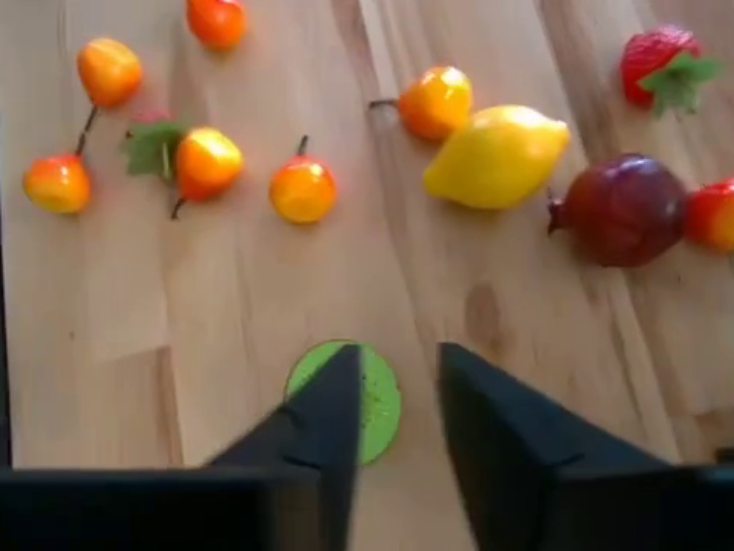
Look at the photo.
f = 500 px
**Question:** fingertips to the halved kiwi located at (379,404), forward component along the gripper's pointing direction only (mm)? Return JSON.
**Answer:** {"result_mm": 71}

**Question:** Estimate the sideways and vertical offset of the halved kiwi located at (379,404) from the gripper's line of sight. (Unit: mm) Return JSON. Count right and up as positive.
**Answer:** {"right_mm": -3, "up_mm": -63}

